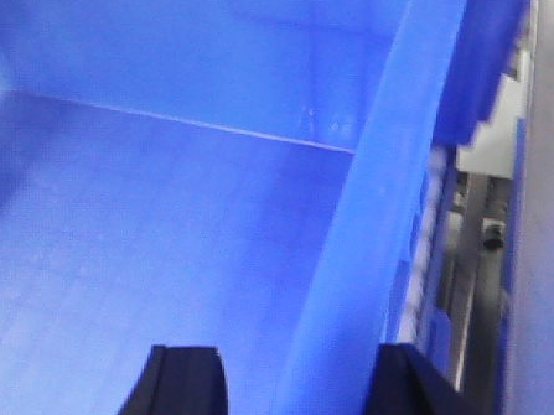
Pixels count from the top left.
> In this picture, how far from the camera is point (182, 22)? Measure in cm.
Around 30.6 cm.
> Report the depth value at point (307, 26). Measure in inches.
It's 11.4 in away.
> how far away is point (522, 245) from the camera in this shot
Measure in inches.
Looks like 16.3 in.
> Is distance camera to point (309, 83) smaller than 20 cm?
nope
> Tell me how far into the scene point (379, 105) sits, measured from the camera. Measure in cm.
Close to 16.0 cm.
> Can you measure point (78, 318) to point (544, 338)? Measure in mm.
approx 266 mm
